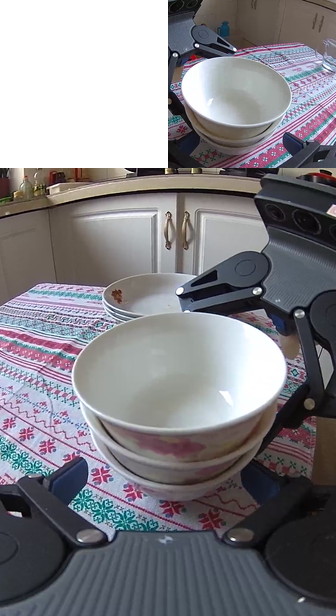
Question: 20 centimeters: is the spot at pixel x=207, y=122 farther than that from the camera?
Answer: No.

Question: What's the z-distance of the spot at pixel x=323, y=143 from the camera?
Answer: 18.4 centimeters.

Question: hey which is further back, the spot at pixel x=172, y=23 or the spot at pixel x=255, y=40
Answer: The spot at pixel x=255, y=40.

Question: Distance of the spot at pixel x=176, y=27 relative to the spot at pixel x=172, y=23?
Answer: 0.9 centimeters.

